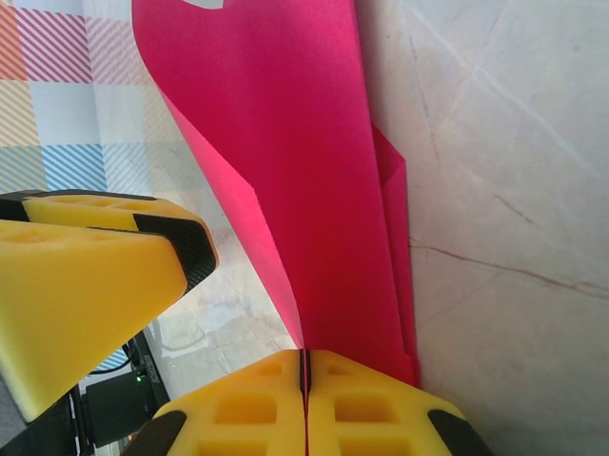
### How far away from the viewer does pixel (382, 187) sit? A rough figure will do.
~0.07 meters

### Point to the paper, then give the depth in metres.
(304, 171), 0.08 meters

